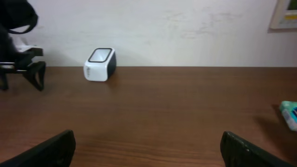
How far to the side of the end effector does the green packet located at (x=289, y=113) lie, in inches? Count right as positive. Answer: +11.7
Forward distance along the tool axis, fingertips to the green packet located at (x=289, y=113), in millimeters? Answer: 187
